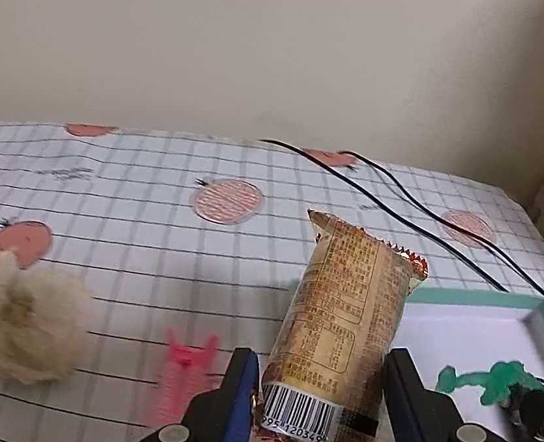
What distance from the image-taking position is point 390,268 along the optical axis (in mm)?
137

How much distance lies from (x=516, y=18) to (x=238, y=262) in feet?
1.472

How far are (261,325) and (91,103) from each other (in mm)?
373

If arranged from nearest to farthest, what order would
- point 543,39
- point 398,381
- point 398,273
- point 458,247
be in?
1. point 398,381
2. point 398,273
3. point 458,247
4. point 543,39

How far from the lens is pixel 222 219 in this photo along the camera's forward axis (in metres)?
0.351

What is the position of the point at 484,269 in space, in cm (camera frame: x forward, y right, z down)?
(35.5, 20.7, 4.5)

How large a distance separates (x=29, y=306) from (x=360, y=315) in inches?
8.03

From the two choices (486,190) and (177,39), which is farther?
(486,190)

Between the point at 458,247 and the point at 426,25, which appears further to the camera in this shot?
the point at 426,25

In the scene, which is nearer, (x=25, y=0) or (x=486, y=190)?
(x=25, y=0)

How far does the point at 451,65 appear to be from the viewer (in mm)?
444

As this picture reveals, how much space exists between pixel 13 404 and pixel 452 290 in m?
0.315

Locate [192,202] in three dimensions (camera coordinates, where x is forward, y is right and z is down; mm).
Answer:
(364, -73, -18)

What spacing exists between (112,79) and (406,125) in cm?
37.8

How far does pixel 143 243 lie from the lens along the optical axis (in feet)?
1.026

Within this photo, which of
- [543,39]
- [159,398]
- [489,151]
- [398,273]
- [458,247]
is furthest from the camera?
[489,151]

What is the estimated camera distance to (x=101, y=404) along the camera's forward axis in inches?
7.99

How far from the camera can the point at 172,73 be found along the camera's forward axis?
1.485ft

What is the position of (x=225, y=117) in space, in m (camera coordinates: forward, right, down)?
(0.488, -0.059, -0.129)

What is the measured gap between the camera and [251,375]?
0.107m

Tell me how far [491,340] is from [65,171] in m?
0.425

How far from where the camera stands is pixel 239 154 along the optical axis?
442mm

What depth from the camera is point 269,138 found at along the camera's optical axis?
0.505 m
